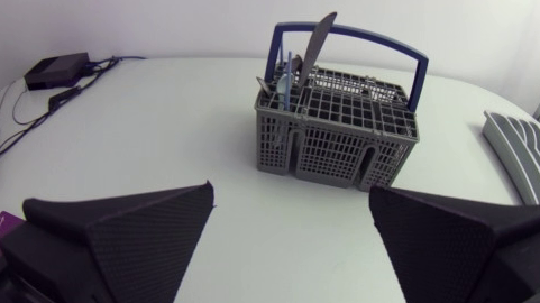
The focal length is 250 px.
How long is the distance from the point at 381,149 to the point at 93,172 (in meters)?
0.457

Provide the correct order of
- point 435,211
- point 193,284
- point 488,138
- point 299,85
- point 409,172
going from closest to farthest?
1. point 435,211
2. point 193,284
3. point 299,85
4. point 409,172
5. point 488,138

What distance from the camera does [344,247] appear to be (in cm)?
30.9

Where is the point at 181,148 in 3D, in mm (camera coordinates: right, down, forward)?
(-153, -3, 422)

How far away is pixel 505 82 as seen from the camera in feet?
2.394

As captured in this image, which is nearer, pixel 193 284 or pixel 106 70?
pixel 193 284

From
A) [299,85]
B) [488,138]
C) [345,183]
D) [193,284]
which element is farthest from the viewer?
[488,138]

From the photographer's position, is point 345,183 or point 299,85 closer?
point 299,85

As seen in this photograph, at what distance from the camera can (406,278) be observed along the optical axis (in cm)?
7.1

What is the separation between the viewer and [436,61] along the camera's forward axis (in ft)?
2.257

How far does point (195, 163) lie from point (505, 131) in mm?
742

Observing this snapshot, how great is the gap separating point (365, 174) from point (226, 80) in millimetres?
398

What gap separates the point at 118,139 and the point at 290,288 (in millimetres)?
390

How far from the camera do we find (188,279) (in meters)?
0.269

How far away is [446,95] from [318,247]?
0.620 meters

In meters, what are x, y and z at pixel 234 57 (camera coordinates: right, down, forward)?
(-0.105, -0.263, 0.681)

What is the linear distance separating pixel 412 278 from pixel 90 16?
0.880m

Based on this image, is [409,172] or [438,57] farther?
[438,57]

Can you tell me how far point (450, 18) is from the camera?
0.574 metres

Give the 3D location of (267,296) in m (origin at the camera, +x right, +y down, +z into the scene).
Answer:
(-0.006, 0.170, 0.263)

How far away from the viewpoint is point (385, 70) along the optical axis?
0.686 metres

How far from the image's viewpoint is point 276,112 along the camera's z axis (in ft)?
1.012

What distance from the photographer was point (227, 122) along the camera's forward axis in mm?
475
